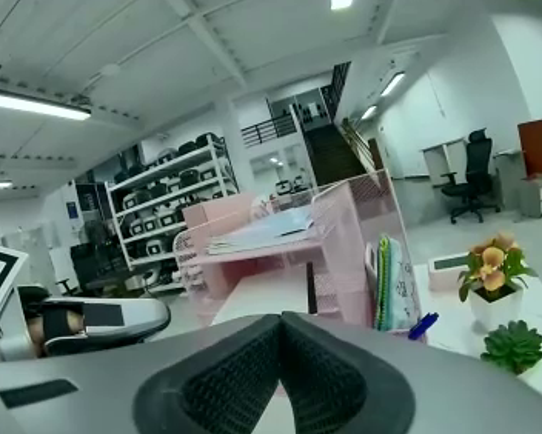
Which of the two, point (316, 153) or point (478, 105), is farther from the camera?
point (316, 153)

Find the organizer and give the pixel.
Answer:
(334, 230)

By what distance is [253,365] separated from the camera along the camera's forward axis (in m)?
0.087

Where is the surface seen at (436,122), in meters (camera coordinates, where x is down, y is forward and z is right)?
(-1.668, 3.390, 2.970)

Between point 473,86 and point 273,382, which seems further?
point 473,86

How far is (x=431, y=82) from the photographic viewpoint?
3226mm

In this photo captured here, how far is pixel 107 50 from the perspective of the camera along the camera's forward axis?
1.764 metres

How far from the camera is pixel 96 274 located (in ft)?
10.657

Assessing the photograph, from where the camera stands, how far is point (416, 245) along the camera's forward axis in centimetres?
245.2

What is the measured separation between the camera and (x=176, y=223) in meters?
3.363

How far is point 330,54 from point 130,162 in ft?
13.939

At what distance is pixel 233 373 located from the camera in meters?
0.077

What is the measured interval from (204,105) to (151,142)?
1.407 m

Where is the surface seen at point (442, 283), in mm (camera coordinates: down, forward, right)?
(152, 425, 369)

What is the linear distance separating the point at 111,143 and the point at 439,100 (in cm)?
608.1

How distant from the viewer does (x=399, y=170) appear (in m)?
4.623

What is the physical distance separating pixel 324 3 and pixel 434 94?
2693mm
